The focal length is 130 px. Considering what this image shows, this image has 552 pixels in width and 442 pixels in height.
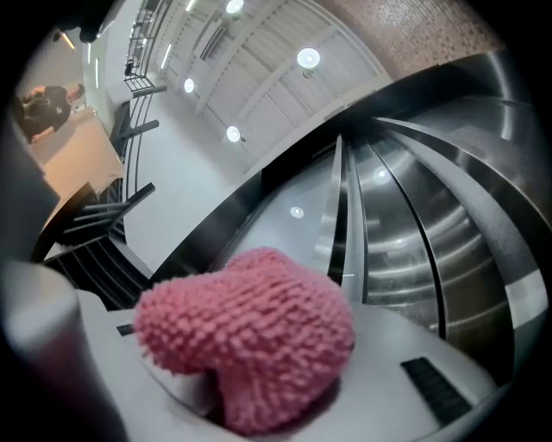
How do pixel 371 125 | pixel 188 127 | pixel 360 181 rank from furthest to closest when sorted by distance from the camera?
pixel 188 127, pixel 371 125, pixel 360 181

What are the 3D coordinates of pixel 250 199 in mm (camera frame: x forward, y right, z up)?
(1084, -207, 175)

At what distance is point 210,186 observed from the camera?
4.00 m

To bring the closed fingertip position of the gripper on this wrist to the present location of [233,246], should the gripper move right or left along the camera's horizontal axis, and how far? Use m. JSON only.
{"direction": "left", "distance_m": 0.229}

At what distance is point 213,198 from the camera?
155.61 inches

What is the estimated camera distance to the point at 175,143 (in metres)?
3.37

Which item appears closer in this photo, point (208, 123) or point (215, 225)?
point (215, 225)

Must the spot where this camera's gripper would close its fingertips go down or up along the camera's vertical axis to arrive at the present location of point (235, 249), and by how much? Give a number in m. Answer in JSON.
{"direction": "down", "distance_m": 0.097}

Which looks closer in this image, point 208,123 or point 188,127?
point 188,127

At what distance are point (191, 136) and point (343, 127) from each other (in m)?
5.30

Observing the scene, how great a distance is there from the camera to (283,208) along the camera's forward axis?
629mm

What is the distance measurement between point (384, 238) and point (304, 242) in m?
0.19

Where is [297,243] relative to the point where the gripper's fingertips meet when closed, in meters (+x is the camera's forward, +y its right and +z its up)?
(0.240, 0.070, -0.011)

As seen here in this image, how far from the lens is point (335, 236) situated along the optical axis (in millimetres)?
145

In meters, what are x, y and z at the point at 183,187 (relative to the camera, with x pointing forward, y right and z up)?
(3.375, -2.750, 0.984)

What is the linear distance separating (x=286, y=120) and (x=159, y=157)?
406.0 cm

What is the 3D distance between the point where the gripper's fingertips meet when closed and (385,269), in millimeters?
163

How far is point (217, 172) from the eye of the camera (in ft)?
14.05

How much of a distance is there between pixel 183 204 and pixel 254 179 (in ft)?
10.61

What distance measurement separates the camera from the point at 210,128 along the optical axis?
4.37 m

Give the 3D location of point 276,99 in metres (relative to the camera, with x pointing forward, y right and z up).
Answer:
(3.033, 0.044, 3.579)

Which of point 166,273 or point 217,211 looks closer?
point 166,273

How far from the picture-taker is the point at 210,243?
773 mm

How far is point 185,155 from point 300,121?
3842 millimetres

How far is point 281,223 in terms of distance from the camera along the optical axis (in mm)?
519

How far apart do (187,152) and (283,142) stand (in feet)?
10.61

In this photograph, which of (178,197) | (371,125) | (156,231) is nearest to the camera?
(371,125)
